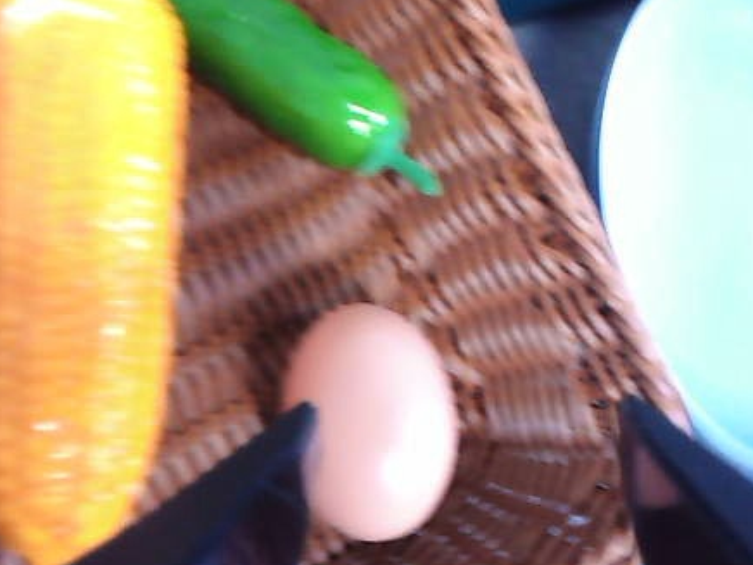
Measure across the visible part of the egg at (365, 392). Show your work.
Physical size ≈ 6.0 cm
Endpoints: (344, 306), (402, 536)
Size in pixels = √((402 − 344)² + (536 − 306)²) = 237 px
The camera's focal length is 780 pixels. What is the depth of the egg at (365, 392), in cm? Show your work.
Distance from the camera = focal length × physical size ÷ size in pixels = 780 × 6.0 ÷ 237 = 19.7 cm
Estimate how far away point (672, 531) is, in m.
0.099
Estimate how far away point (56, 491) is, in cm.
15.3
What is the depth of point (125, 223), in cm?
16.8
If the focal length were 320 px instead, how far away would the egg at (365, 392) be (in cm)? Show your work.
Distance from the camera = focal length × physical size ÷ size in pixels = 320 × 6.0 ÷ 237 = 8.1 cm
